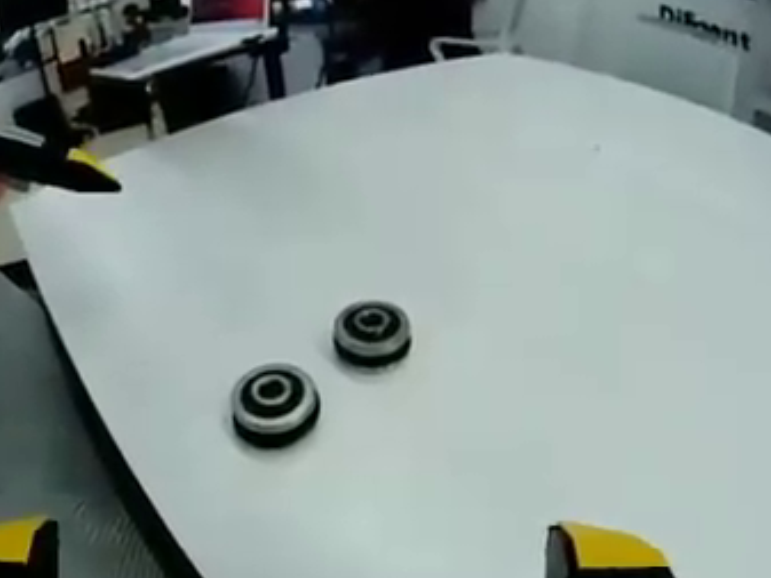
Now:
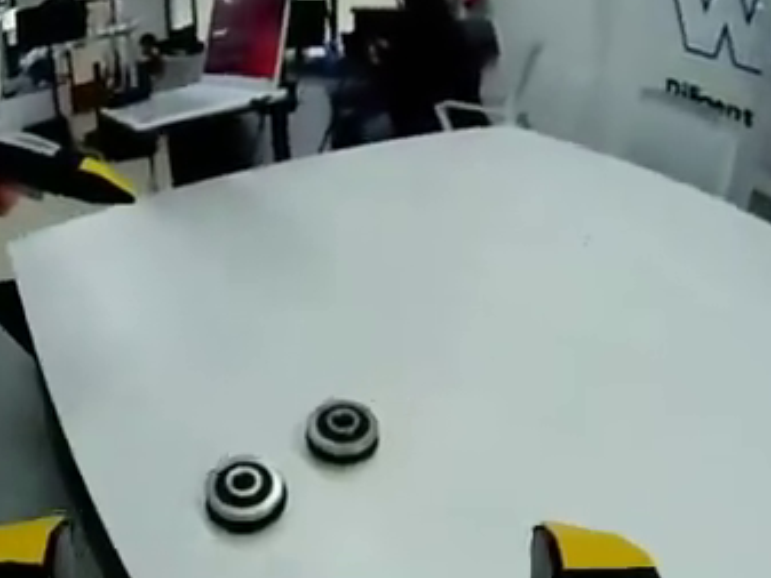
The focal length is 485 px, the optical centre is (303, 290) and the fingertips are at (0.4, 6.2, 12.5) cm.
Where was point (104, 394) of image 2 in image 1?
[113, 333]
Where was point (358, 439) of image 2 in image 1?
[388, 339]
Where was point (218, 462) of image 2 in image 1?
[243, 374]
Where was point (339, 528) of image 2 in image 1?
[374, 438]
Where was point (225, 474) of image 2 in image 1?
[251, 384]
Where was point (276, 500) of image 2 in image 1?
[307, 408]
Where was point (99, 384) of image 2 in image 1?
[110, 321]
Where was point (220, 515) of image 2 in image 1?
[248, 428]
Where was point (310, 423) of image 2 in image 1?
[337, 326]
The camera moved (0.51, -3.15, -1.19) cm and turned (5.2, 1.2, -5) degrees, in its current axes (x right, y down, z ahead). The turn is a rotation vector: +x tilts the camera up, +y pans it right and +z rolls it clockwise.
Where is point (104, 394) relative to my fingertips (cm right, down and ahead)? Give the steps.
Match in image 1: (113, 333)
Lens distortion: too large to triangulate
Depth ~ 31.9 cm
Right of the camera ~ -14.2 cm
Down from the camera ~ 7.4 cm
From the fingertips = (right, down, depth) - fingertips = (-14.2, 7.4, 31.9) - (0.4, 6.2, 12.5) = (-14.6, 1.2, 19.4) cm
Between the fingers? no
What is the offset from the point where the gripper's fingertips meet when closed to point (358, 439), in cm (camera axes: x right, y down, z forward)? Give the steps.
Match in image 1: (388, 339)
Lens distortion: too large to triangulate
Depth ~ 26.2 cm
Right of the camera ~ 3.1 cm
Down from the camera ~ 8.4 cm
From the fingertips = (right, down, depth) - fingertips = (3.1, 8.4, 26.2) - (0.4, 6.2, 12.5) = (2.7, 2.2, 13.7) cm
Between the fingers? no
